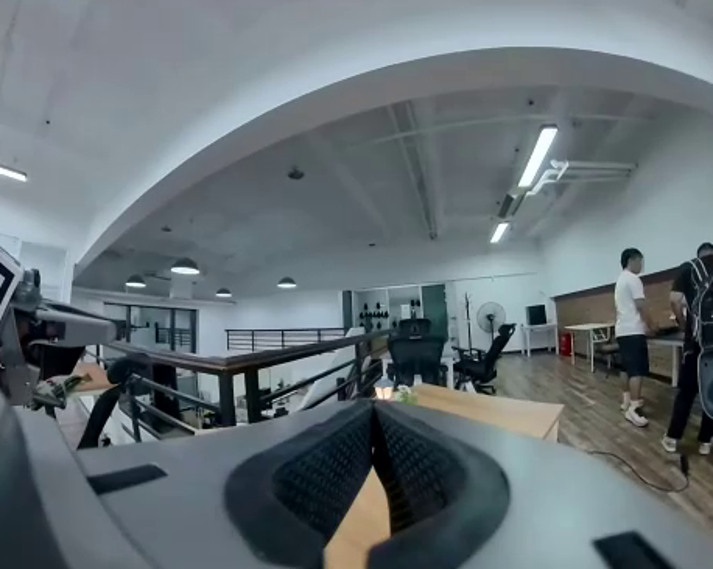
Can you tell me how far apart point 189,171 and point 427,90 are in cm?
150.0

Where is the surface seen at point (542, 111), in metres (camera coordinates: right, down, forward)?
(2.107, -2.041, 1.866)

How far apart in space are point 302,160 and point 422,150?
1.670 metres

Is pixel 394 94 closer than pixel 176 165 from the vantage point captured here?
Yes

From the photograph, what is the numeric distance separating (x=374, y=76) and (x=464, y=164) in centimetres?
298.0

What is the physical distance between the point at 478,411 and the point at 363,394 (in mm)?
1698

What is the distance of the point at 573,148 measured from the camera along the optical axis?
2133mm

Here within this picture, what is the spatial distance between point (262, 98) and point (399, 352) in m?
2.088

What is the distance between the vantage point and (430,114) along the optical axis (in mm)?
2225

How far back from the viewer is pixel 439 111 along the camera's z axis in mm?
2230

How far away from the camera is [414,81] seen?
0.808m

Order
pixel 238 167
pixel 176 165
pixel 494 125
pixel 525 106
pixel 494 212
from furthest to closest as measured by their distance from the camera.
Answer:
pixel 494 212 > pixel 238 167 > pixel 494 125 > pixel 525 106 > pixel 176 165

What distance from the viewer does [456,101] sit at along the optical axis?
207.0 cm

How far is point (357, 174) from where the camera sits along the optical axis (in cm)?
353.3

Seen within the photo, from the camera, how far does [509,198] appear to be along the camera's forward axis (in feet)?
9.736

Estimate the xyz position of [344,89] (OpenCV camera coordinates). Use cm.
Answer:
(-6.8, -86.1, 86.6)

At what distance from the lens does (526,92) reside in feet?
5.631

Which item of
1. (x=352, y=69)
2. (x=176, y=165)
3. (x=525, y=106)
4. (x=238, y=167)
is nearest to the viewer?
(x=352, y=69)

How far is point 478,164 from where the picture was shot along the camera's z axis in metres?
3.083

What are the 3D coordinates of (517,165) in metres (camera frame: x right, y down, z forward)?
(2.484, -1.886, 2.953)

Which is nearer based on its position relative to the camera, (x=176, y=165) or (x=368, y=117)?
(x=176, y=165)

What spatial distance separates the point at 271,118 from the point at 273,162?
7.893ft

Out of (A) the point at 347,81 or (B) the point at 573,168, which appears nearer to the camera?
(A) the point at 347,81
